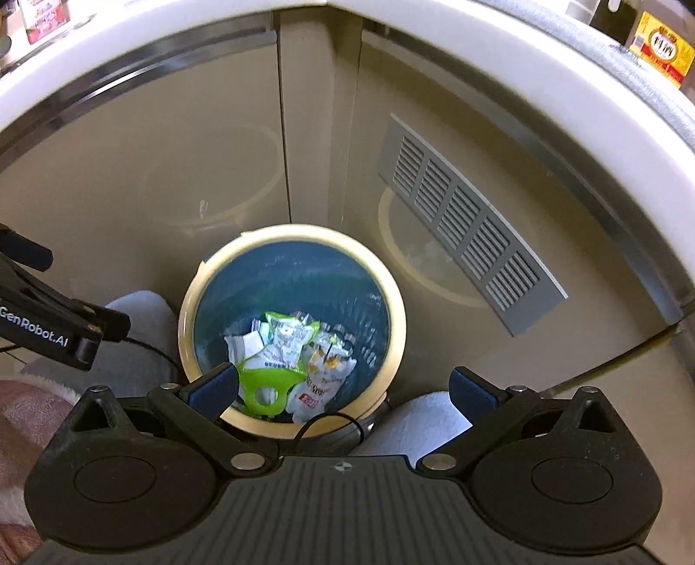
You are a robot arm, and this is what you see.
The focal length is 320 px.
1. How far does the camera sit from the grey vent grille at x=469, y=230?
263 mm
